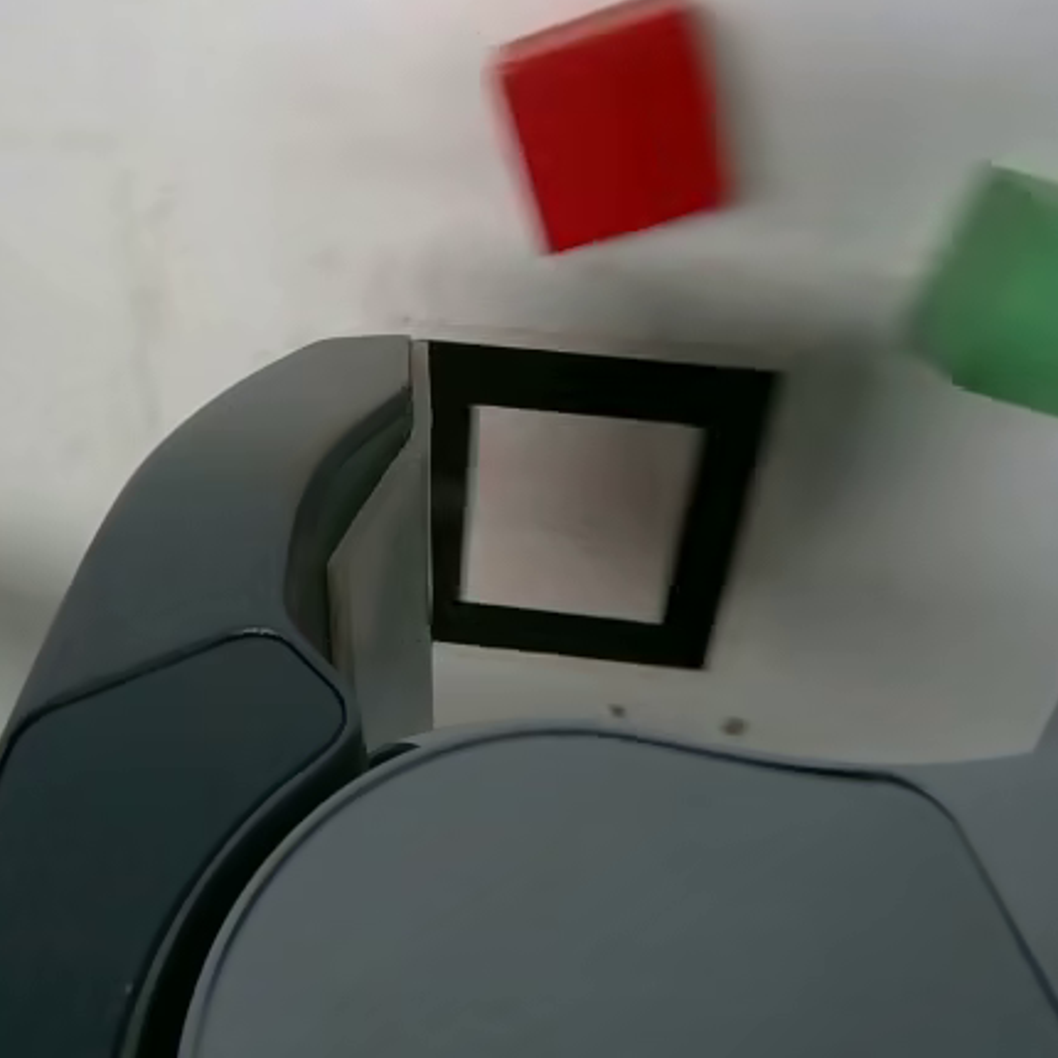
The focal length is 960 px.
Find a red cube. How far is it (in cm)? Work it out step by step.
Position in the image: (613, 116)
Opposite edges: (586, 16), (648, 229)
Span in pixels = sqrt((648 - 586)^2 + (229 - 16)^2) = 222 px
Real span: about 4.6 cm
Depth = focal length * real span / span in pixels = 960 * 4.6 / 222 = 19.9 cm
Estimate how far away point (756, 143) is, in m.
0.23
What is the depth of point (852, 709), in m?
0.31
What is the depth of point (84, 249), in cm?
26.0
